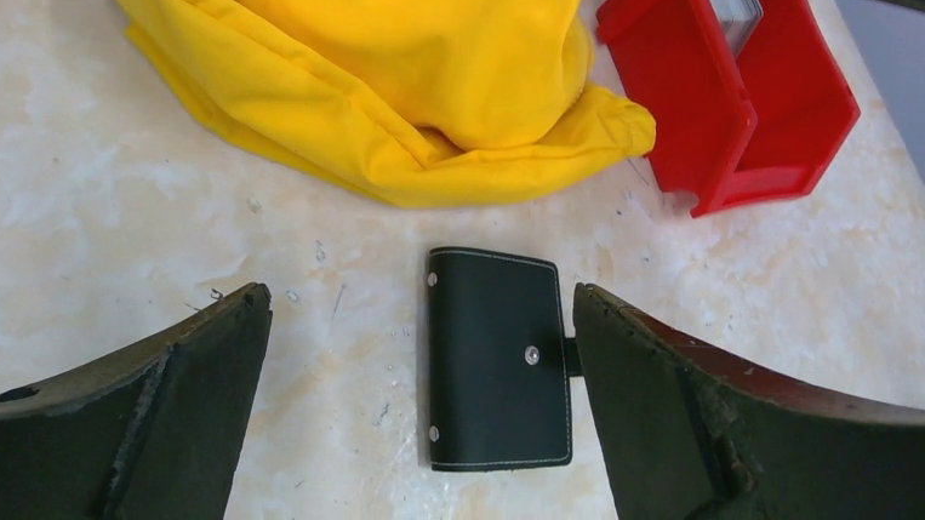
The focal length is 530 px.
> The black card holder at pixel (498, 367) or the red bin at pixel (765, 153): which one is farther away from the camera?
red bin
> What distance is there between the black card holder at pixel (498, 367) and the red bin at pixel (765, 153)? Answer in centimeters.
27.0
